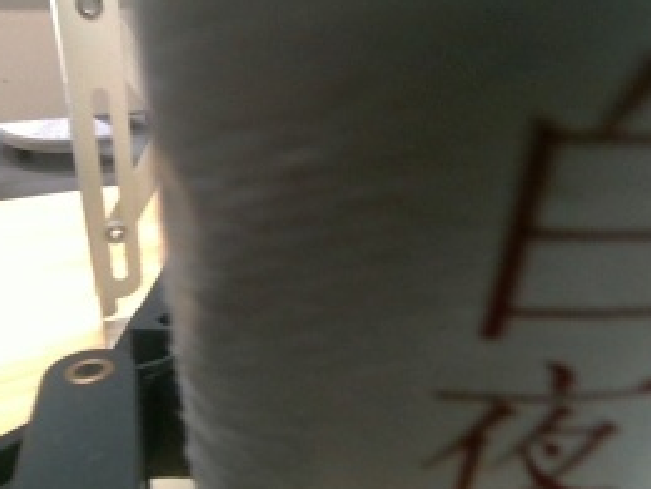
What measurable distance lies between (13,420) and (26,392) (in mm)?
15

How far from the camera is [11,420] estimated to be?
21.5 centimetres

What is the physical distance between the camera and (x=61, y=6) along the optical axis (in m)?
0.195

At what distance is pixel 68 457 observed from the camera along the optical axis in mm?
60

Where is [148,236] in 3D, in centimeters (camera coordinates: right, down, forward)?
(-11.4, -0.5, 34.4)

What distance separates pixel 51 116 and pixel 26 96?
0.073 m

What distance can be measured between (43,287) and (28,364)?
0.204ft

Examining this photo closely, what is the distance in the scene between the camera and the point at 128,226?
251 mm

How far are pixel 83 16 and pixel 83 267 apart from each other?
157mm

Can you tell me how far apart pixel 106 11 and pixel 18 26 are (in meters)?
1.188

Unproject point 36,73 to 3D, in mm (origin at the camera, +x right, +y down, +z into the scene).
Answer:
(-679, -400, 1231)

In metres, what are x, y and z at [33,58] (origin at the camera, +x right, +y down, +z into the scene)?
(-0.674, -0.428, 1.210)

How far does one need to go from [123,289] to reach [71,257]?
77mm

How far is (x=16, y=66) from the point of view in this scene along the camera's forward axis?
1200 millimetres

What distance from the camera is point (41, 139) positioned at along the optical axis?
1673 millimetres

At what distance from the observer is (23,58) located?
1.200 m

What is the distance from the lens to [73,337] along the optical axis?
260 millimetres

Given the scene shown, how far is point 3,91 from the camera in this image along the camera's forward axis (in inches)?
47.82
